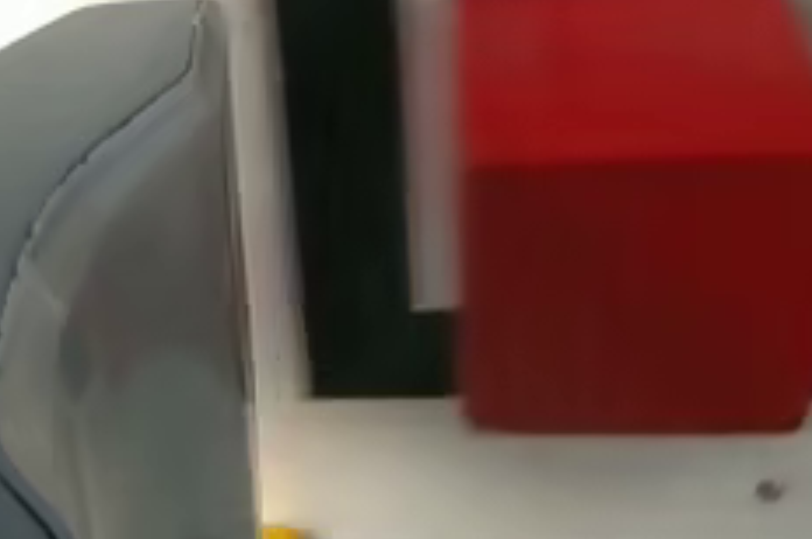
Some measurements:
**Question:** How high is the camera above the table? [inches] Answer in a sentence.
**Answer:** It's 6.2 in up.

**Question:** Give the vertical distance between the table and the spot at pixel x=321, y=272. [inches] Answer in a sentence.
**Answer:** Its height is 0.0 in.

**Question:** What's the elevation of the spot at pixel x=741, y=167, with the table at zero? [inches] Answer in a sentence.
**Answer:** Its height is 1.5 in.

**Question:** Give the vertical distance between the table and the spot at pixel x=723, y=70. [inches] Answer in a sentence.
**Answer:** Its height is 0.9 in.

